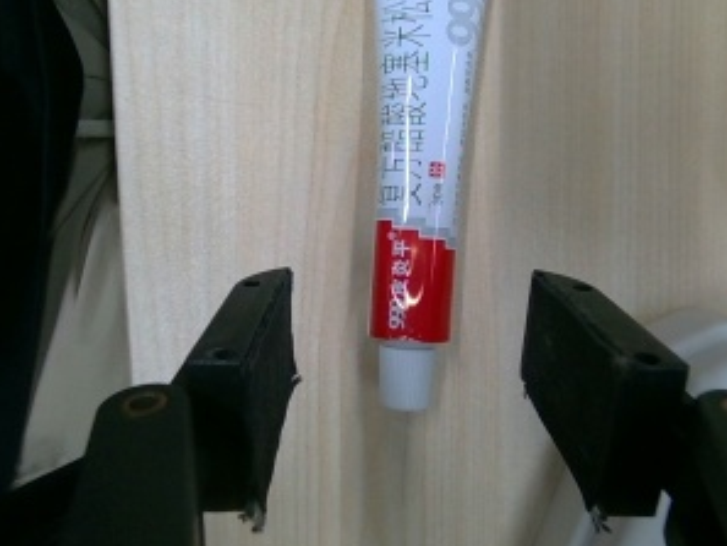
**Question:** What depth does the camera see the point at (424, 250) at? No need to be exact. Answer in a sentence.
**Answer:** The distance from the camera to the point at (424, 250) is 5 in.

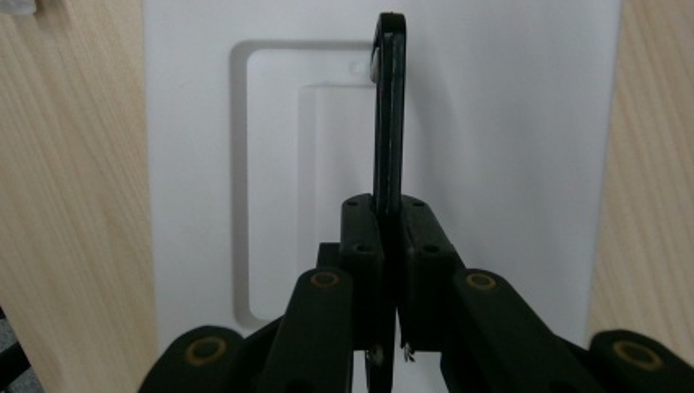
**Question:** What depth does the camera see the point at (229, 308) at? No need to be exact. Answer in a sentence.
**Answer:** The distance from the camera to the point at (229, 308) is 7 in.

